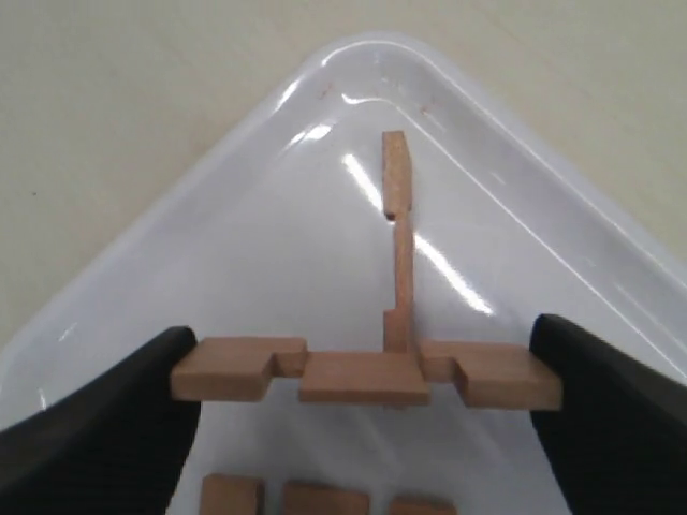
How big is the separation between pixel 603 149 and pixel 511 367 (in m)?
0.093

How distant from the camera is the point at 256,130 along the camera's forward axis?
0.600 feet

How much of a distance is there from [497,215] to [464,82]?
4.6 cm

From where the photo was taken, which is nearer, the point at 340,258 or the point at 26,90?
the point at 340,258

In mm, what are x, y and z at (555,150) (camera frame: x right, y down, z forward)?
(67, -27, 169)

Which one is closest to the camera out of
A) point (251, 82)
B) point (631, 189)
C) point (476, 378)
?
point (476, 378)

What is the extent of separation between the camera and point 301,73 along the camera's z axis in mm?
184

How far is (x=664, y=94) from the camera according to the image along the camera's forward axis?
0.166 m

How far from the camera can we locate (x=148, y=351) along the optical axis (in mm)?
102

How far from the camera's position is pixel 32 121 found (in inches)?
7.91

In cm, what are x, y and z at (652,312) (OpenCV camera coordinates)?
(8.9, 2.2, 15.4)

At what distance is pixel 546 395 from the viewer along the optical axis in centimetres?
10.1

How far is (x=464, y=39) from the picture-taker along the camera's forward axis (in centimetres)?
18.1

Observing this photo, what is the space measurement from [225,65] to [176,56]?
20 mm

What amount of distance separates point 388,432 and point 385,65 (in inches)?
4.69

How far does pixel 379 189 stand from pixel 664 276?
0.087m

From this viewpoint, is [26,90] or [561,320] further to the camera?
[26,90]

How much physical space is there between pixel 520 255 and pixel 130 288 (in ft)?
0.425

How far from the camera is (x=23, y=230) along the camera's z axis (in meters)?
0.194

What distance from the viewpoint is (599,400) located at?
0.090 metres

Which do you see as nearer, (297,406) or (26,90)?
(297,406)

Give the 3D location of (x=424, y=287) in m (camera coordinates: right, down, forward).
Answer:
(0.026, 0.016, 0.167)

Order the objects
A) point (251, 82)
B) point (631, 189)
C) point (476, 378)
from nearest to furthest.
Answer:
1. point (476, 378)
2. point (631, 189)
3. point (251, 82)
